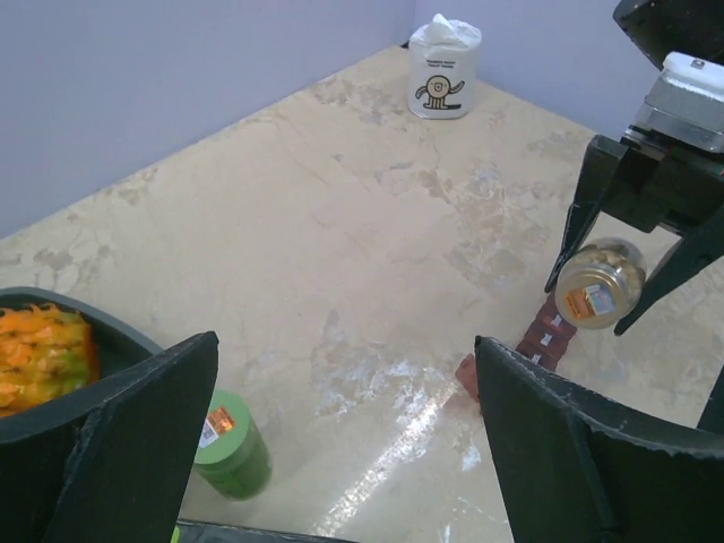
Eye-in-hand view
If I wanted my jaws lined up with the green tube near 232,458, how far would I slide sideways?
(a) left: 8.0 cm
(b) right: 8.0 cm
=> a
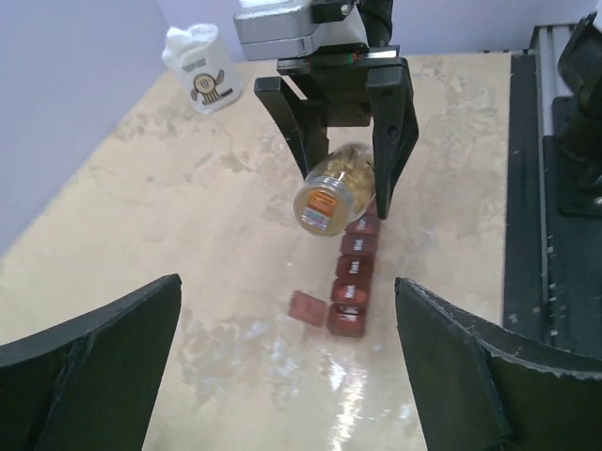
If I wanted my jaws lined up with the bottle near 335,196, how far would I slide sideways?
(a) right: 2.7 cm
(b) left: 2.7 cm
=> a
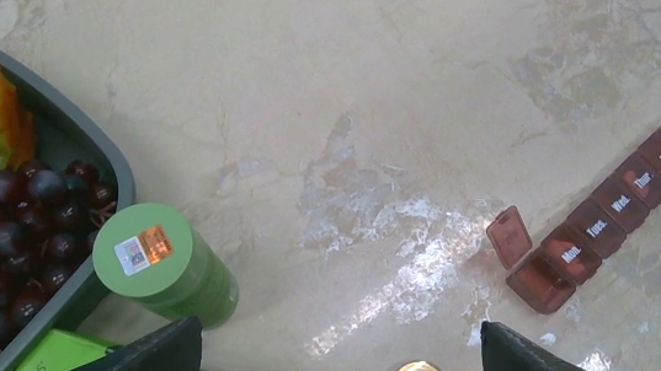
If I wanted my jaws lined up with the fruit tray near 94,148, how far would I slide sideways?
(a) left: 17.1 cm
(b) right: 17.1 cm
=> a
